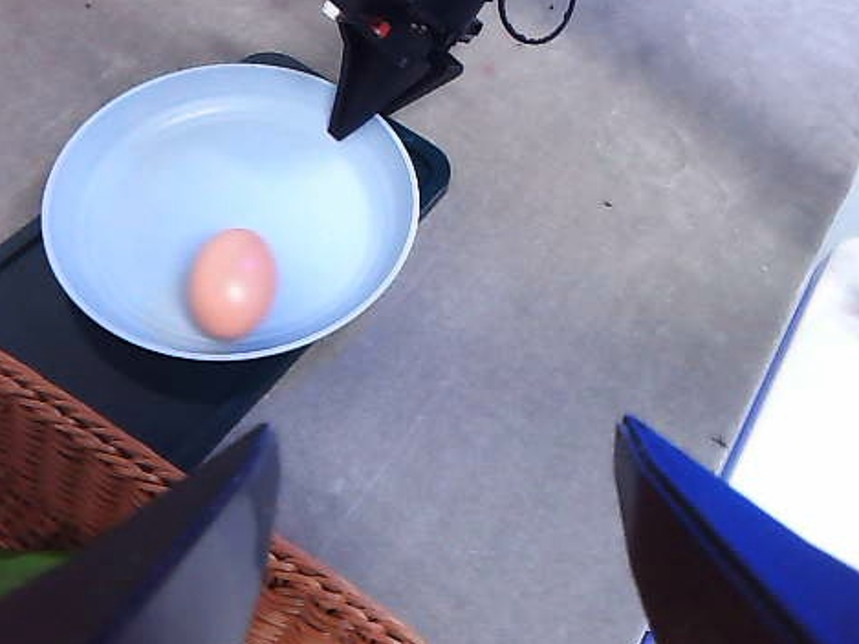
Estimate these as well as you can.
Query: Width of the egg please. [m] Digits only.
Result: 0.044
